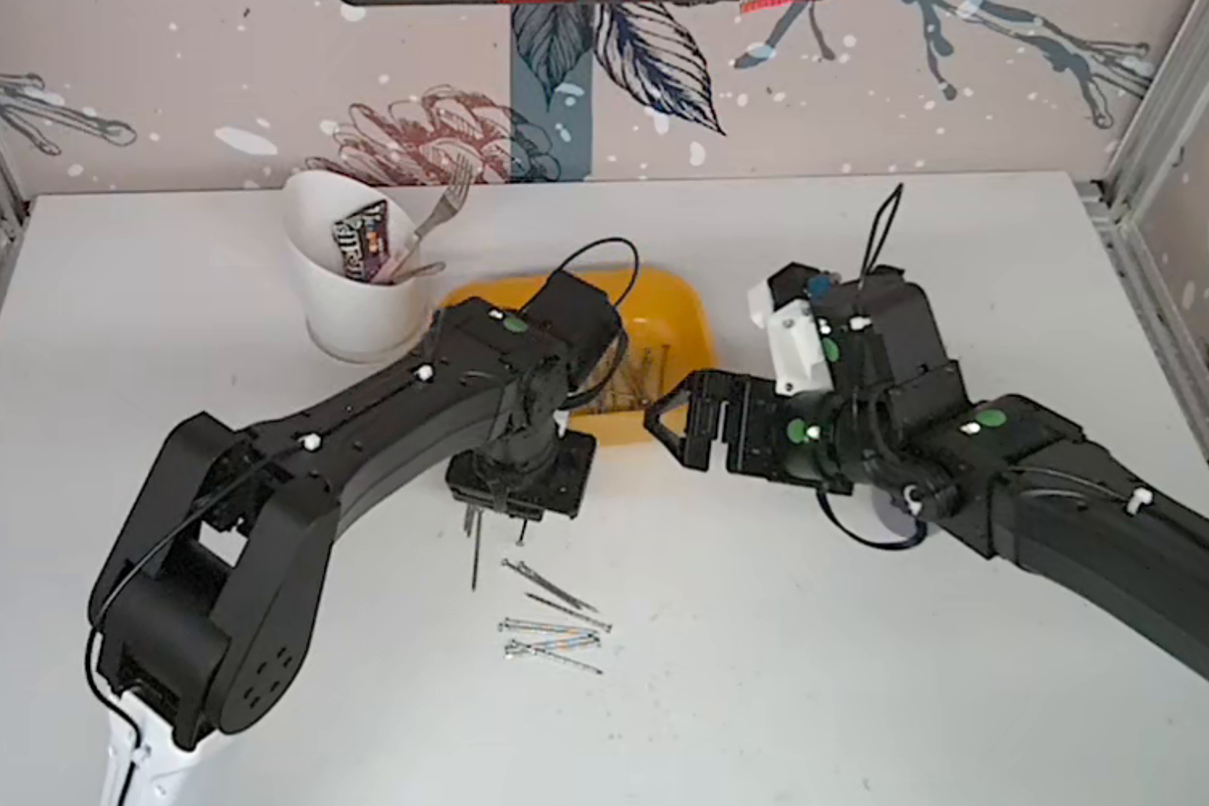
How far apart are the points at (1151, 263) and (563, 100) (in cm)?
64.5
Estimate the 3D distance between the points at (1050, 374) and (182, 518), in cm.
85.3
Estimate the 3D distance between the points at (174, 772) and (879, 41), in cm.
94.2
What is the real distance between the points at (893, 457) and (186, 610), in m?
0.385
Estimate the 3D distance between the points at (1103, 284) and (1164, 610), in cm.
73.7
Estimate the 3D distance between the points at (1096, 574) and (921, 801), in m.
0.374
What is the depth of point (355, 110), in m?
1.223
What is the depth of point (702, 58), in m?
1.184
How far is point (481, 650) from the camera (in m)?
0.927
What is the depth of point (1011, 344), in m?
1.112
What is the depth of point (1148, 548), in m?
0.535
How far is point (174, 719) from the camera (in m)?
0.556
